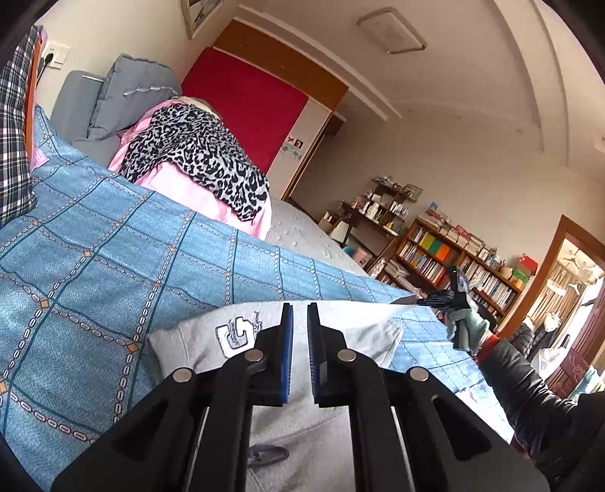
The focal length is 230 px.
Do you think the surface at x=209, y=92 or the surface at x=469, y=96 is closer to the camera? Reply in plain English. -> The surface at x=469, y=96 is in front.
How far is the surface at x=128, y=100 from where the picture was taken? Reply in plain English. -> Estimated at 0.732 m.
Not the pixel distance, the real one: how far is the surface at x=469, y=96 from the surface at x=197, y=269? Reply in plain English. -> Around 3.513 m, point to point.
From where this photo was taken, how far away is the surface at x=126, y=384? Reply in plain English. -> About 0.154 m from the camera.
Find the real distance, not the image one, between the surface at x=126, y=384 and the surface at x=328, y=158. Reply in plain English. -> Close to 5.637 m.
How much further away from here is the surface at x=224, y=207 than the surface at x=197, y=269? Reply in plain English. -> That's about 0.495 m.
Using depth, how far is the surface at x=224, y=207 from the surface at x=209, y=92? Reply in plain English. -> Roughly 2.791 m in a straight line.
